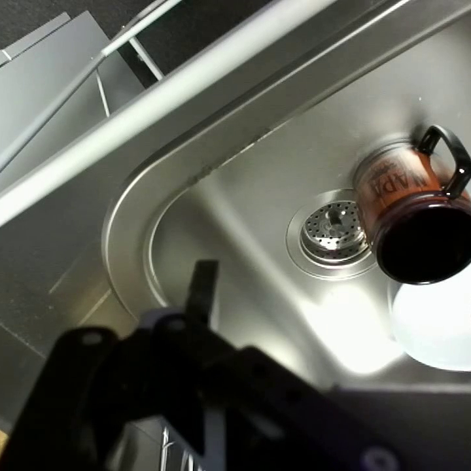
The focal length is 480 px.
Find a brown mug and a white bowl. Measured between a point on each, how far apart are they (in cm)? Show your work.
Brown mug: pixel (419, 218), depth ≈ 38.9 cm
White bowl: pixel (440, 339), depth ≈ 53.4 cm
Difference in the image plane ≈ 14.9 cm
Depth difference = 53.4 - 38.9 = 14.5 cm
Straight-line distance = sqrt(difference in the image plane^2 + depth difference^2) = sqrt(14.9^2 + 14.5^2) = 20.8 cm
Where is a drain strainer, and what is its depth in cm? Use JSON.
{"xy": [332, 237], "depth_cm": 49.5}
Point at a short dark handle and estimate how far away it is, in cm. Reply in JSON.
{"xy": [454, 187], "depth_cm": 38.2}
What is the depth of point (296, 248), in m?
0.498
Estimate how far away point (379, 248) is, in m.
0.409
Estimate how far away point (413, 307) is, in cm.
53.0
